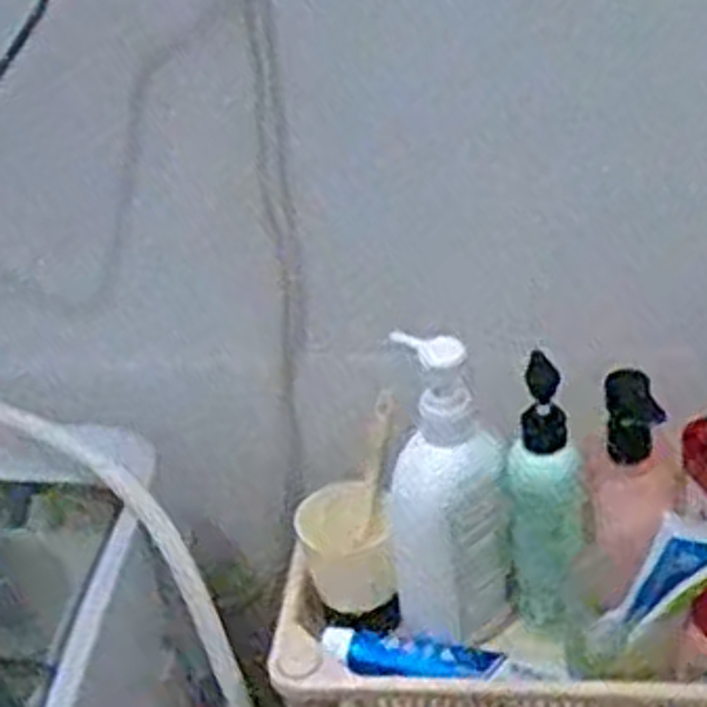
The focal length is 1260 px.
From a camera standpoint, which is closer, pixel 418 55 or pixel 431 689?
pixel 431 689

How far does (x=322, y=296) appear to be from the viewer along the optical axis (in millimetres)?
1025

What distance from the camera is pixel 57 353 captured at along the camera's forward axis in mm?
1083

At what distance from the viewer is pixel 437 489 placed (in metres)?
0.87

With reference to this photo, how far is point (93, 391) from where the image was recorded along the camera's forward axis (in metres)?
1.11

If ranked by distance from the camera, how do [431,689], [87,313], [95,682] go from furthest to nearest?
1. [87,313]
2. [95,682]
3. [431,689]

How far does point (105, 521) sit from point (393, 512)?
8.25 inches

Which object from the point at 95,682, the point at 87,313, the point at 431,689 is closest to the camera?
the point at 431,689

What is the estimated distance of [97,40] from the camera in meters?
0.84

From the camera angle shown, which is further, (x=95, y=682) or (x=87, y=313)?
(x=87, y=313)

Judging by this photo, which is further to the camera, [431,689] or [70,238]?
[70,238]

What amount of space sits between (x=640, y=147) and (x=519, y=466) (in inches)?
9.78

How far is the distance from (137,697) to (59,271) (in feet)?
1.12

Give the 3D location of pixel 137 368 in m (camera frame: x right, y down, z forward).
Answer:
(-0.185, 0.015, 1.105)

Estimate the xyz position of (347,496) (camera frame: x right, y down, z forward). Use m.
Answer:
(-0.004, 0.103, 0.905)

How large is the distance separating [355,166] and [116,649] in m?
0.40

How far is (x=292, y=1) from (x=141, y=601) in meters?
0.43

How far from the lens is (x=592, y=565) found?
86.8 centimetres

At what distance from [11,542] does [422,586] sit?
0.966 ft

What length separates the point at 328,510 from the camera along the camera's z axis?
2.979ft

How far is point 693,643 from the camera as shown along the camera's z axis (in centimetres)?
86.1

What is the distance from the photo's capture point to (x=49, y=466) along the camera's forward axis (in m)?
0.95

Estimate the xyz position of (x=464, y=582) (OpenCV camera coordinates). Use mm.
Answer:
(80, 165, 897)
